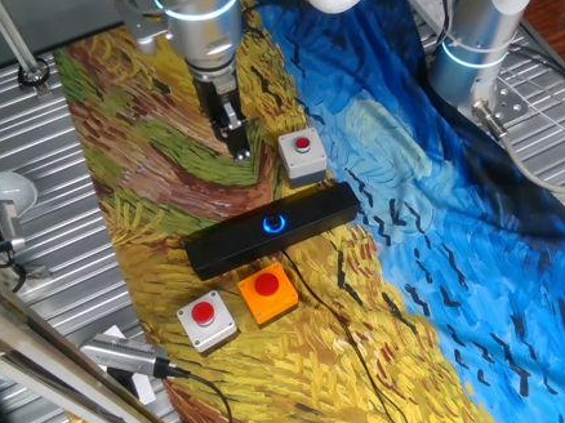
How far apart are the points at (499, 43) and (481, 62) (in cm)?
5.0
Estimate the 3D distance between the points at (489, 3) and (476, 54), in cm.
11.7
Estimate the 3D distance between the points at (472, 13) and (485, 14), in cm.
2.3
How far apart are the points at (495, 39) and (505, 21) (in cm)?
4.1
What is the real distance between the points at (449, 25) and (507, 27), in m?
0.101
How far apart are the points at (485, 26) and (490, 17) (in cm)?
2.1
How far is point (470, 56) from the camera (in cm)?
106.1
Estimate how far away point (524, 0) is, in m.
0.961
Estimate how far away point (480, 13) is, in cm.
97.7
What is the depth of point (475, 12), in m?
0.982
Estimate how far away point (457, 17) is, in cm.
102.0
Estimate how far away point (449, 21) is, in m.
1.049
